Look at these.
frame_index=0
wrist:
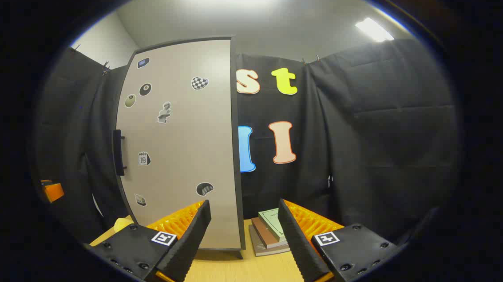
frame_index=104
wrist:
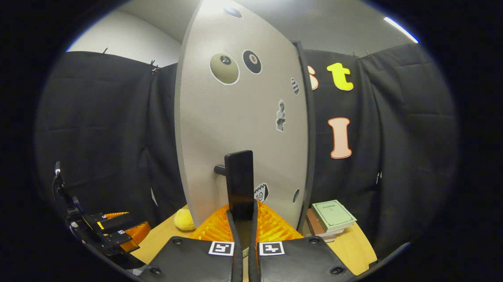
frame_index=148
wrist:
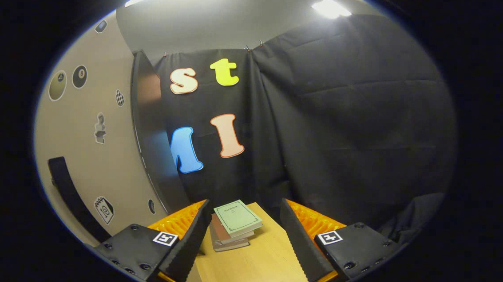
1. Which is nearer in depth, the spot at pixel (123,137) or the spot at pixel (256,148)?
The spot at pixel (123,137).
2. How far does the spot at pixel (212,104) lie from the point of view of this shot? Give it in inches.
32.0 inches.
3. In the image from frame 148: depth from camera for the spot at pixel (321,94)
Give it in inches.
24.9 inches.
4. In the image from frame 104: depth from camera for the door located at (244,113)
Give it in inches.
6.6 inches.
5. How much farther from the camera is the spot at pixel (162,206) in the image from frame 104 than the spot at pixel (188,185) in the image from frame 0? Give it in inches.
26.6 inches.
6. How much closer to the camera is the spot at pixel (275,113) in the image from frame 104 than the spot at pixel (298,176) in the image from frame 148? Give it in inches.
20.6 inches.
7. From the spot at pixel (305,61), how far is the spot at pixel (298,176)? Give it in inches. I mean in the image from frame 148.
29.3 inches.
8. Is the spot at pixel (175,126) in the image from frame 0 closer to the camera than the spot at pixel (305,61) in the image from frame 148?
Yes.
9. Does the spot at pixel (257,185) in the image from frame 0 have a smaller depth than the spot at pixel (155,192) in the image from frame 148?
No.
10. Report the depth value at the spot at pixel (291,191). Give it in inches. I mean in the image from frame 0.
33.2 inches.
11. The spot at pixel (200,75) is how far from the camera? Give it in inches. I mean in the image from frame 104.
4.6 inches.
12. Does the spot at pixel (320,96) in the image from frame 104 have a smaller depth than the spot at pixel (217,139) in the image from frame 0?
No.
